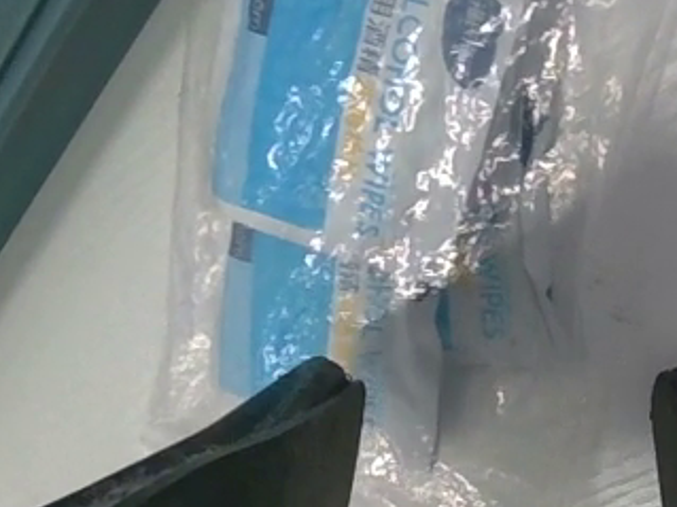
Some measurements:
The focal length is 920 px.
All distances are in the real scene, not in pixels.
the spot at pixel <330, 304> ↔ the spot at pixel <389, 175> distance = 2.7 cm.
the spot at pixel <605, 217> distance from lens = 14.6 cm.
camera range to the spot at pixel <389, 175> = 14.5 cm.
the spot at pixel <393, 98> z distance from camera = 14.1 cm.
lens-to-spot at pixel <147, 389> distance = 19.9 cm.
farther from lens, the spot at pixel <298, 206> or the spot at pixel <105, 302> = The spot at pixel <105, 302>.
